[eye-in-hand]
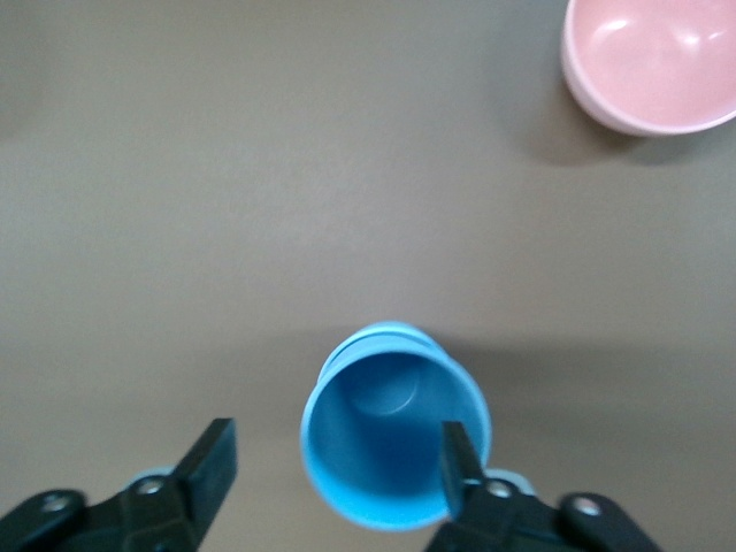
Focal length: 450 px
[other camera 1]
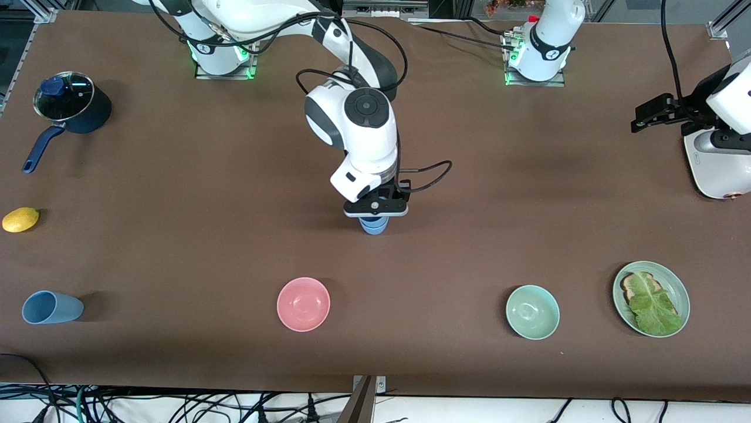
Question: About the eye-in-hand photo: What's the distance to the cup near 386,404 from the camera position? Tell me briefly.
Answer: Estimated at 0.325 m.

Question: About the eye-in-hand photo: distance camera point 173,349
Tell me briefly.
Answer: About 0.355 m.

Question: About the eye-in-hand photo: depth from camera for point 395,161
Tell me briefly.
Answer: Approximately 0.341 m.

